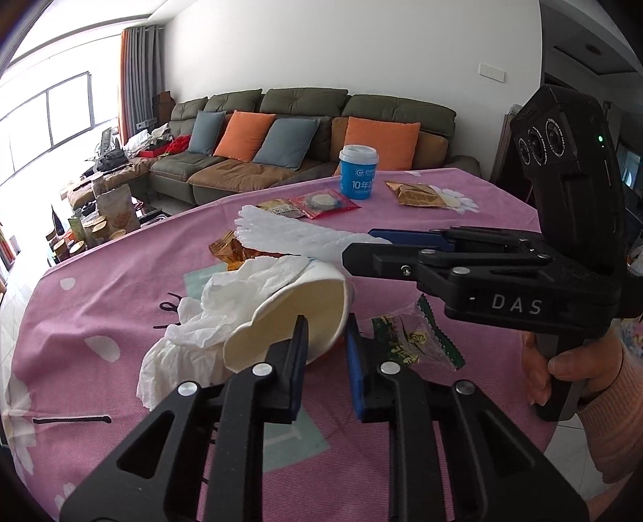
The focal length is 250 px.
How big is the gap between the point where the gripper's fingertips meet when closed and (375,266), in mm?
41

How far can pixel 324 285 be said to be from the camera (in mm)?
123

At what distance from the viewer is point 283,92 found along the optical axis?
4.863 ft

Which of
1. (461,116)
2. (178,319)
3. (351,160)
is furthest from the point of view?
(461,116)

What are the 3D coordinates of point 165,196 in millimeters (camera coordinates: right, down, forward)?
(-1405, -548, 1818)

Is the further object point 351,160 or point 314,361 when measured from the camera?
point 351,160

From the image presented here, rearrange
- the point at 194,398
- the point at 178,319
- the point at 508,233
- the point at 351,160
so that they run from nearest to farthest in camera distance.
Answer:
the point at 194,398
the point at 508,233
the point at 178,319
the point at 351,160

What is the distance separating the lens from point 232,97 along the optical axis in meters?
1.669

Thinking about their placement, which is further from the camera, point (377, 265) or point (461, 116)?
point (461, 116)

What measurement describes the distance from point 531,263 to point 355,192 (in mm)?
308

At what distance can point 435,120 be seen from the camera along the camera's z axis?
1.164 metres

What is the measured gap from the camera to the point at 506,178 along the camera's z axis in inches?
49.91

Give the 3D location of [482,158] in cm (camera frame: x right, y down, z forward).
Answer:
(103.5, -65.2, 127.4)

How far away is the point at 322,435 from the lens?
11.8 centimetres

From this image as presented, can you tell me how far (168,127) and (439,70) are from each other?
270.3 centimetres

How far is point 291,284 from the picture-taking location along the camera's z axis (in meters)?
0.126

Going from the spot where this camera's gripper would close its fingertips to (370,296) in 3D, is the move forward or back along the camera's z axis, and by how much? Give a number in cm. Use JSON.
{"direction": "forward", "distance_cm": 7.9}

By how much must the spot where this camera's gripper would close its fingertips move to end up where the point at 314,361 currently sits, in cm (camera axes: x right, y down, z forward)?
(-0.6, 3.6, 2.8)

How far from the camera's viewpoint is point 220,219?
292mm

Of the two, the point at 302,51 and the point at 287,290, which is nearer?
the point at 287,290

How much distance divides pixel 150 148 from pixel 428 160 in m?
2.460

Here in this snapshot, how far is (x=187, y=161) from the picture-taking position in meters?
1.549

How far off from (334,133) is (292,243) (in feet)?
4.584

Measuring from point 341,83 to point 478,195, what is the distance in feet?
4.771

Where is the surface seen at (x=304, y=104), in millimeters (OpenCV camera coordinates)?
(-134, -1022, 1404)

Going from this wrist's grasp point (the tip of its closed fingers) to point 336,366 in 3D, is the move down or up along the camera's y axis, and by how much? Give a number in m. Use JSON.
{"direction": "down", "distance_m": 0.039}
